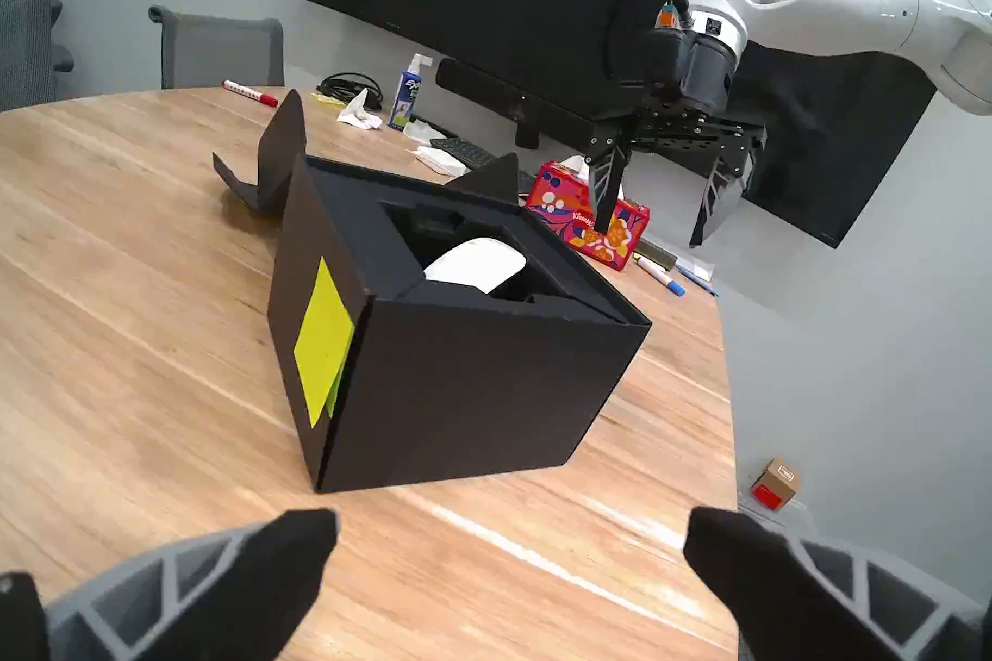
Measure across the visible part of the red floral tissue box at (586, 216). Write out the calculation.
True size ~ 22.7 cm
Edge pixels: (532, 189), (637, 241)
Apparent size = sqrt((637 - 532)**2 + (241 - 189)**2) = 117 px
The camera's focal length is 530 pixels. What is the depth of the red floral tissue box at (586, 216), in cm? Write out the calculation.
Distance from the camera = focal length * true size / apparent size = 530 * 22.7 / 117 = 102.8 cm
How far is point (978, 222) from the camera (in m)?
1.184
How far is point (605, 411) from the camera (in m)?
0.581
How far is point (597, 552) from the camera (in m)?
0.403
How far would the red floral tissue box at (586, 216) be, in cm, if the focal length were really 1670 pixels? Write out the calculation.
Distance from the camera = focal length * true size / apparent size = 1670 * 22.7 / 117 = 324.0 cm
